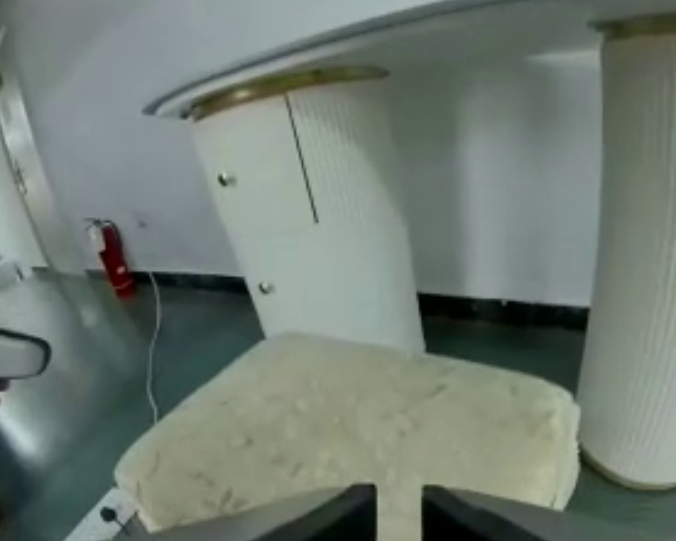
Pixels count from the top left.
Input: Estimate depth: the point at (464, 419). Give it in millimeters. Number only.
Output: 236
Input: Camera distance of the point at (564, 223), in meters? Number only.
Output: 0.773
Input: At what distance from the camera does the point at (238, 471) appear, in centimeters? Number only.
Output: 25.4
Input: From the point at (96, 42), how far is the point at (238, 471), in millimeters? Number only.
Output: 2001
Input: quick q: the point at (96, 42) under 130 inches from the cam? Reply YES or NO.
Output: YES.
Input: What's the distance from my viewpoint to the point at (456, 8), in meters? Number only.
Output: 0.314
